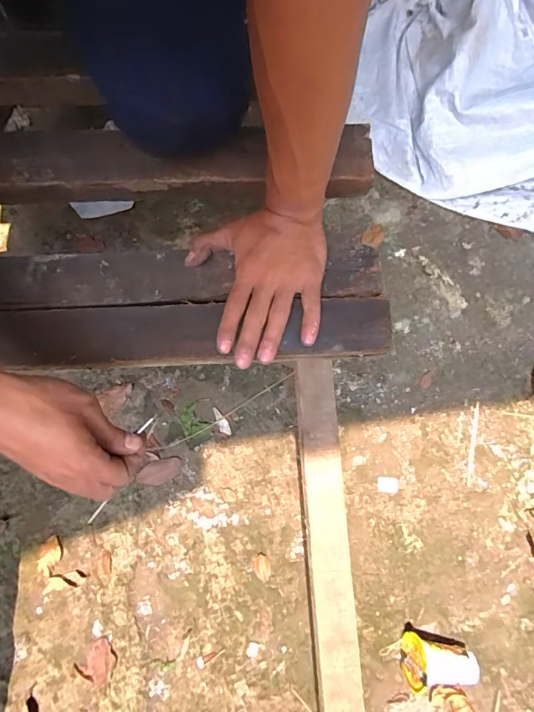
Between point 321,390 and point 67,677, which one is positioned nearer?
point 321,390

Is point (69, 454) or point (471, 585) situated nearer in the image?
point (69, 454)

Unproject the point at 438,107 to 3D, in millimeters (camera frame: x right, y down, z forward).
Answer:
(308, -446, 734)

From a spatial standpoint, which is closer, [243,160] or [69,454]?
[69,454]

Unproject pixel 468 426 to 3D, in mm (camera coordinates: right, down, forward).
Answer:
(353, 123, 717)

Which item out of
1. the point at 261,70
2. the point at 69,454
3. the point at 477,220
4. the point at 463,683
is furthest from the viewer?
the point at 477,220

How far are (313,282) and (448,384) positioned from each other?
0.45 metres

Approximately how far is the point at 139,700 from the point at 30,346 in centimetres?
57.5

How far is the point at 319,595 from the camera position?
400mm

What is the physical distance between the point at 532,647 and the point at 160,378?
29.25 inches

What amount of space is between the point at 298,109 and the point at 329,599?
420 mm

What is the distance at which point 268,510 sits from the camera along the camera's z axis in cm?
68.7

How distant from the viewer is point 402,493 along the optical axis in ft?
2.27

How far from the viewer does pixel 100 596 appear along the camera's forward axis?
0.65 m

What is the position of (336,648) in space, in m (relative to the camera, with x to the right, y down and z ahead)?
(0.066, 0.278, 0.389)

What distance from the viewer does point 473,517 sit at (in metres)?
0.69

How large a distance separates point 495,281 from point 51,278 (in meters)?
0.74

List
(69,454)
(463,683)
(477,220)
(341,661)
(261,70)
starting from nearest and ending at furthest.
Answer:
(261,70) < (69,454) < (341,661) < (463,683) < (477,220)

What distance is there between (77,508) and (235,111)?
63.3 cm

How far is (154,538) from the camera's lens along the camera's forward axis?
0.67 metres

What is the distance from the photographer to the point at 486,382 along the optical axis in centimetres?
73.4

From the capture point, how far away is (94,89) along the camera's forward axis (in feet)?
1.53

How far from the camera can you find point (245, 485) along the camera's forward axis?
0.69m
